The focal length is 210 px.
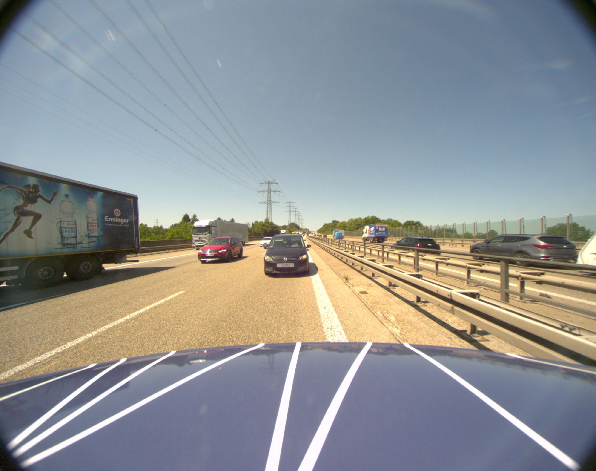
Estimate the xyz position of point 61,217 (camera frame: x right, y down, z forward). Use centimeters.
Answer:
(-853, -72, 753)

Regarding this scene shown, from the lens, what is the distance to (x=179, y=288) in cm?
705

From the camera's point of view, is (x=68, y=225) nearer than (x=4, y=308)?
No

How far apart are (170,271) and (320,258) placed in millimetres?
9103

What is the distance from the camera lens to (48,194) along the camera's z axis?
7.17 metres

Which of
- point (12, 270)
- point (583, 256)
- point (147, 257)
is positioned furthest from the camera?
point (147, 257)

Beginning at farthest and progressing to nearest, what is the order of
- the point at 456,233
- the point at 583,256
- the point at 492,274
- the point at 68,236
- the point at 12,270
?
the point at 456,233
the point at 583,256
the point at 68,236
the point at 12,270
the point at 492,274

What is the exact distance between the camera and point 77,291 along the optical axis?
6.98m

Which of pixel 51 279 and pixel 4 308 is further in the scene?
pixel 51 279

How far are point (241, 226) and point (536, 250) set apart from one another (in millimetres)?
35682

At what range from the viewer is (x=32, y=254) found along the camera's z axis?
6694 millimetres

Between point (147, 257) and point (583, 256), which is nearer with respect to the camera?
point (583, 256)

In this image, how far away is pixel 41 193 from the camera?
22.8 feet

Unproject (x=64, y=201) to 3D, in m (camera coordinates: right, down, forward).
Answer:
(-8.58, -1.33, 7.65)

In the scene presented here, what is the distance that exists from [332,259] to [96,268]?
1162 cm

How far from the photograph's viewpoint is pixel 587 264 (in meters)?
8.21

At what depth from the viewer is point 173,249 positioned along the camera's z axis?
27425mm

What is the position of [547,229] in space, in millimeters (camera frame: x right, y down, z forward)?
(24341, -842, 20526)

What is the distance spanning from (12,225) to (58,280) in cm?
222

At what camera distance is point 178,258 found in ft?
58.3

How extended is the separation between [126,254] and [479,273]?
585 inches

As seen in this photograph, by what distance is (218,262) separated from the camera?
1392cm

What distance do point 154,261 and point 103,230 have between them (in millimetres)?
7248
